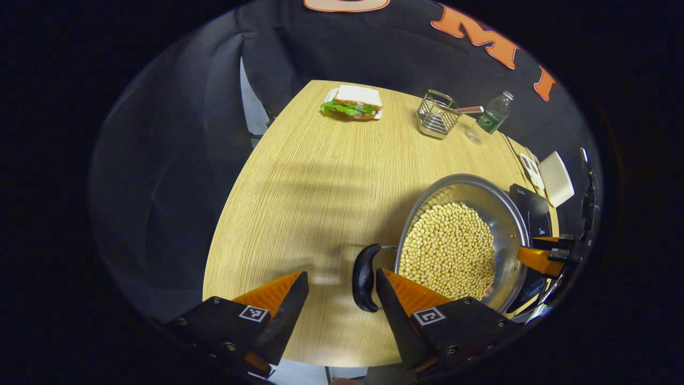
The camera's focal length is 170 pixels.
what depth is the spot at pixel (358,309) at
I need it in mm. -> About 179 mm
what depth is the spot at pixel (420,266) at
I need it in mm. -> About 195 mm
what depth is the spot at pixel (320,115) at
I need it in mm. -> About 349 mm
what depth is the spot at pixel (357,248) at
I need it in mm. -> About 222 mm
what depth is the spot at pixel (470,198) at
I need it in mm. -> About 227 mm
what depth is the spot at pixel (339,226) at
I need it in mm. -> About 236 mm
